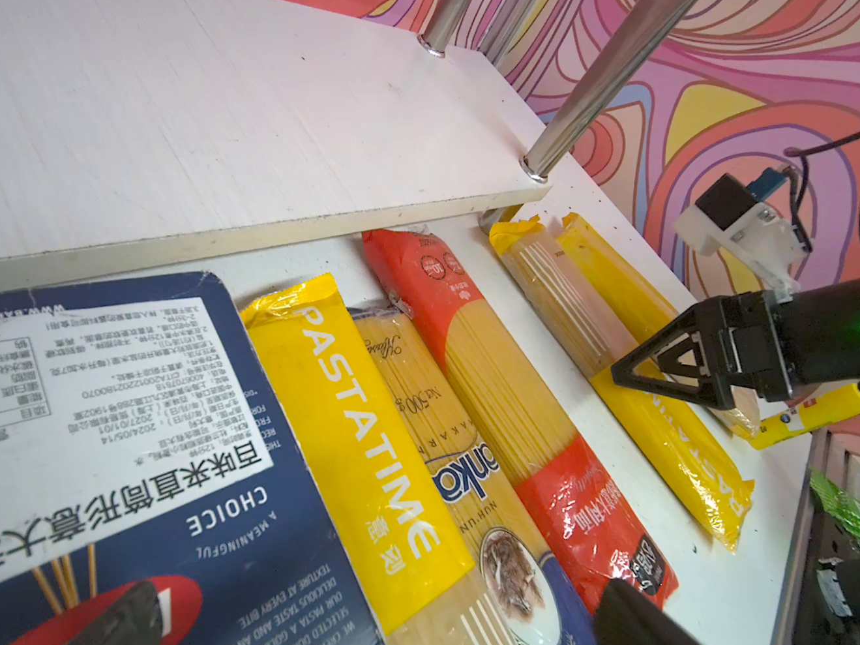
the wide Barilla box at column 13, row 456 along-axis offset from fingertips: 2.7 centimetres.
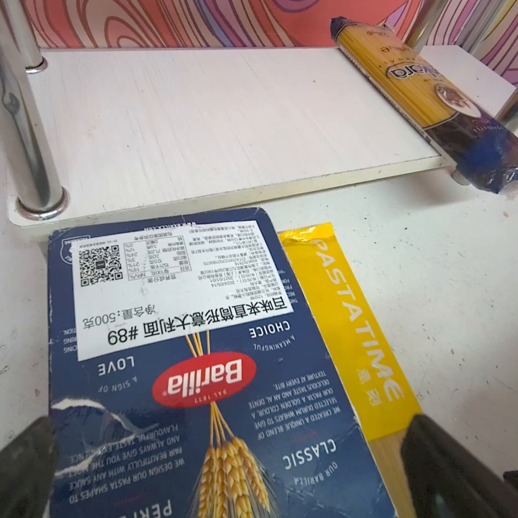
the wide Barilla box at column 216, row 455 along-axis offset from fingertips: 3.3 centimetres.
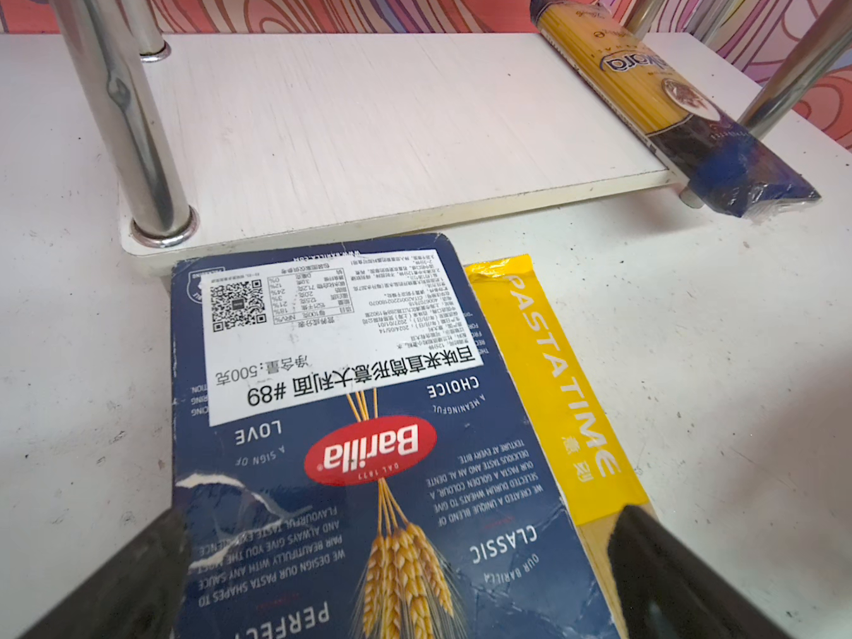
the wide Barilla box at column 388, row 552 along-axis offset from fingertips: 2.9 centimetres.
